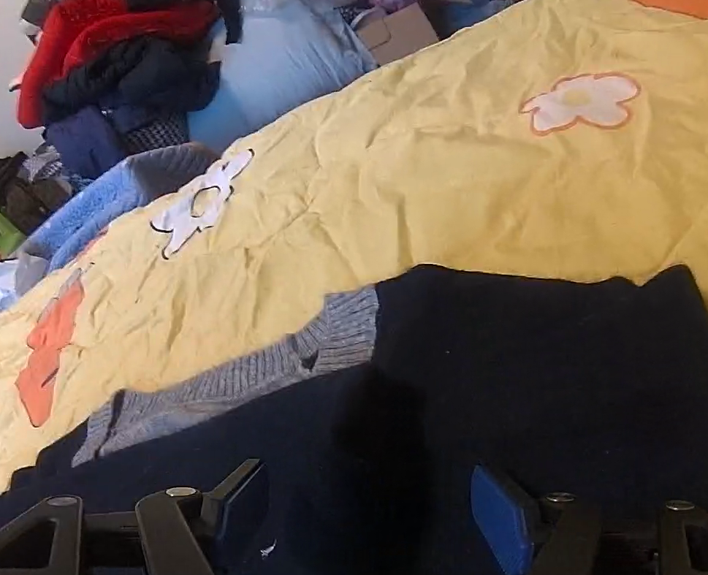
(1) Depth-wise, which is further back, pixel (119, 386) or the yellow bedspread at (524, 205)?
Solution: Pixel (119, 386)
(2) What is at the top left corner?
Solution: It is a pile of clothes and fabric, including something bright red.
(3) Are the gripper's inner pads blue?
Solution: Yes, the pads on the gripper's jaws are blue.
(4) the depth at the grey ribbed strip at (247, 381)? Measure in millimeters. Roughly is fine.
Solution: 252 mm
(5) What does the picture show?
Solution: A gripper is over a dark garment with grey ribbed trim on a yellow flowered bedspread, with piles of clothes and fabric behind.
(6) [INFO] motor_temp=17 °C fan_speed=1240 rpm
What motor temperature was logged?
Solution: 17 °C
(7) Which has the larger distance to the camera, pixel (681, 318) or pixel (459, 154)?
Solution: Pixel (459, 154)
